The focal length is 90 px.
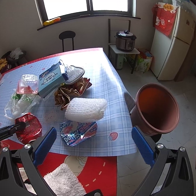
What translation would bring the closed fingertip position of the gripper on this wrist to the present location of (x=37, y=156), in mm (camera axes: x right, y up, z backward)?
(-48, -13, 71)

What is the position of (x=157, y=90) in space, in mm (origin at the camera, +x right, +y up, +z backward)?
(323, 41, -432)

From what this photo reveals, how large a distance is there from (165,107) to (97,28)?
1.340 metres

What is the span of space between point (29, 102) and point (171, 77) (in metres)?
1.952

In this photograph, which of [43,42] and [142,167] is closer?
[142,167]

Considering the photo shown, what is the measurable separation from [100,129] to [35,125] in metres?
0.206

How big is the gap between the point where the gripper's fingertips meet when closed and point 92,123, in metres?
0.152

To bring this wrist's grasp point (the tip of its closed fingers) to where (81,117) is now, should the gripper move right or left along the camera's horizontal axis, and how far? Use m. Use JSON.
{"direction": "left", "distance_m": 0.039}

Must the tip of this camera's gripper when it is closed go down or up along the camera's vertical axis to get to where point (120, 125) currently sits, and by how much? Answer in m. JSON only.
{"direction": "down", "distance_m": 0.040}

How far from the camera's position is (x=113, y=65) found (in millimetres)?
1417

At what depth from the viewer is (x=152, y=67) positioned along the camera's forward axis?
1434 mm

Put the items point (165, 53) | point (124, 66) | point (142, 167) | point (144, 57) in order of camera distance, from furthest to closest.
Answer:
point (124, 66), point (144, 57), point (165, 53), point (142, 167)

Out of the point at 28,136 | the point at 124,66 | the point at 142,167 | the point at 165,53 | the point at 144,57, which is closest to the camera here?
the point at 28,136

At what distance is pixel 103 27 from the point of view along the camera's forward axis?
1.100 meters

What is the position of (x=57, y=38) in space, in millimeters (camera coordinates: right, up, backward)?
(-597, 910, -1091)

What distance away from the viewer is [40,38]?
3.275 feet

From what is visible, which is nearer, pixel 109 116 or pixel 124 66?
pixel 109 116

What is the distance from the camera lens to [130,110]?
0.374 meters

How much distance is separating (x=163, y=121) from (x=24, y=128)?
0.641 meters

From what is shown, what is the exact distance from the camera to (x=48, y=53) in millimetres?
1249

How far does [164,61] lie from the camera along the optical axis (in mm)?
1093

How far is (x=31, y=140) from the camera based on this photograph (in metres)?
0.198

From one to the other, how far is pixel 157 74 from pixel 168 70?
21.7 centimetres

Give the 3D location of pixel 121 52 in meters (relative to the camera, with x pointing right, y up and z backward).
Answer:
(0.314, 0.604, -1.111)

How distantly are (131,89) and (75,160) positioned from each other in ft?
4.075

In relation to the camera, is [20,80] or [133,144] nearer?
[133,144]

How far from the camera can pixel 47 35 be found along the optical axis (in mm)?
1010
